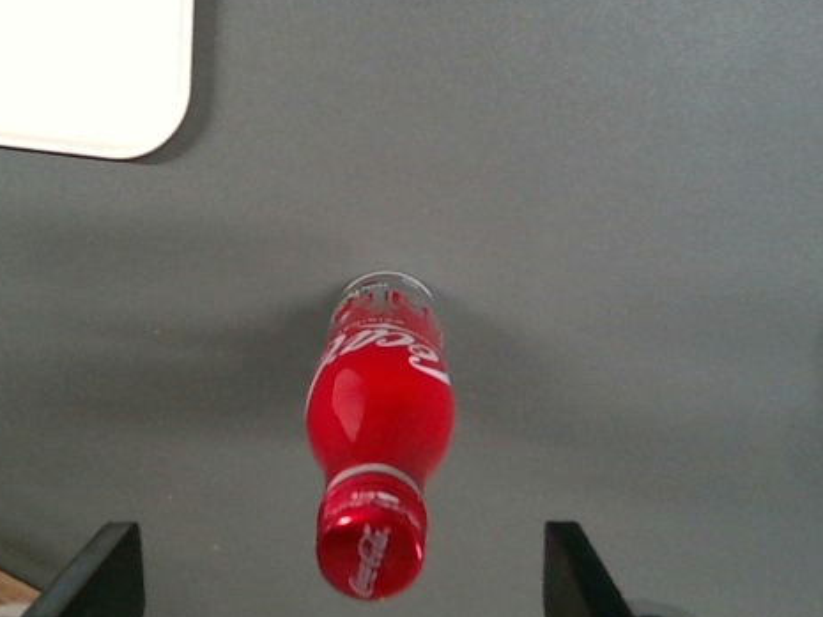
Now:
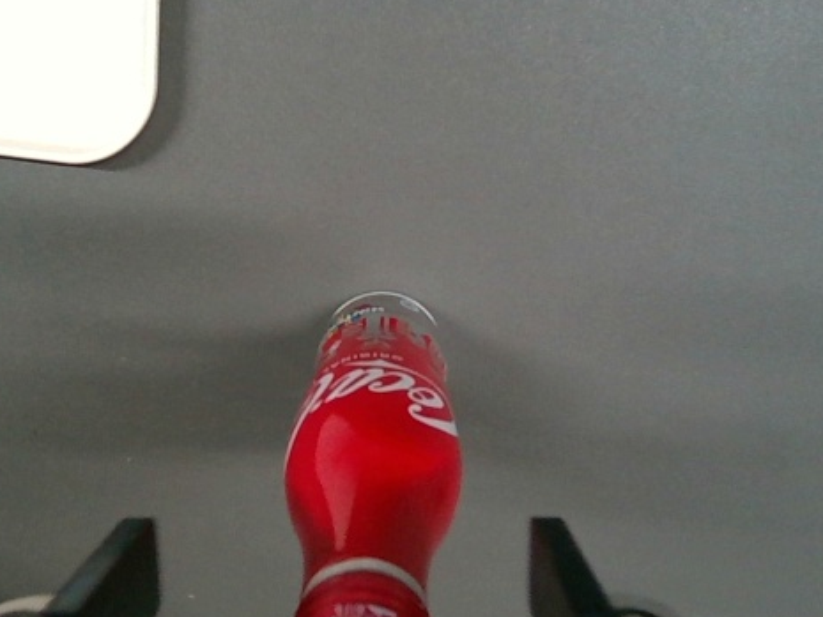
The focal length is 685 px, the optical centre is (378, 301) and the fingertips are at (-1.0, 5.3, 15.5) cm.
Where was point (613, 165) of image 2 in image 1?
[588, 159]
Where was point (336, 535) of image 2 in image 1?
[350, 450]
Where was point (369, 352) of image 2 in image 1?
[375, 318]
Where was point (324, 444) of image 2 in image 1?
[339, 387]
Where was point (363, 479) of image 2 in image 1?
[370, 411]
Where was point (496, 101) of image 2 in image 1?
[485, 104]
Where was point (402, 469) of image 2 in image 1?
[403, 404]
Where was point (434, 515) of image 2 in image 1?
[430, 442]
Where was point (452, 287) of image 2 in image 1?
[448, 268]
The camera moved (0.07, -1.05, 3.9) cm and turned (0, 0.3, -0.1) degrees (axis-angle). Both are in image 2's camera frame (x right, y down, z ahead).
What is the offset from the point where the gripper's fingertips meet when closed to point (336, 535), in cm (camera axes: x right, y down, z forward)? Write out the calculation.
Same point in image 1: (350, 450)
Lens distortion: small
Without the rotation = (350, 450) rotated by (0, -0.3, 0.1) degrees = (346, 450)
Shift in y = 450 - 535 = -85 px
Pixels from centre = 450 - 301 = 149 px
Depth = (focal length × move down - pixels from centre × move ahead) / shift = (685 × (-1.05) - 149 × 3.9) / (-85) = (-719.25 - 581.1) / (-85) = -1300.35 / (-85) = 15.3 cm
Right of the camera = (x - centre x) × depth / focal length = (336 - 378) × 15.3 / 685 = -0.9 cm
Down from the camera = (y - centre y) × depth / focal length = (535 - 301) × 15.3 / 685 = 5.2 cm
From the fingertips = (right, down, depth) - fingertips = (-0.9, 5.2, 15.3) - (-1.0, 5.3, 15.5) = (0.1, -0.1, -0.2) cm
If I closed now, would that point be between the fingertips? yes
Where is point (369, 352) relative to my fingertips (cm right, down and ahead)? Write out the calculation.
Same point in image 1: (375, 318)
Lens distortion: small
Without the rotation = (375, 318) rotated by (0, -0.3, 0.1) degrees = (371, 318)
Shift in y = 318 - 352 = -34 px
Pixels from centre = 318 - 301 = 17 px
Depth = (focal length × move down - pixels from centre × move ahead) / shift = (685 × (-1.05) - 17 × 3.9) / (-34) = (-719.25 - 66.3) / (-34) = -785.55 / (-34) = 23.1 cm
Right of the camera = (x - centre x) × depth / focal length = (369 - 378) × 23.1 / 685 = -0.3 cm
Down from the camera = (y - centre y) × depth / focal length = (352 - 301) × 23.1 / 685 = 1.7 cm
From the fingertips = (right, down, depth) - fingertips = (-0.3, 1.7, 23.1) - (-1.0, 5.3, 15.5) = (0.7, -3.6, 7.6) cm
If I closed now, would that point be between the fingertips? no
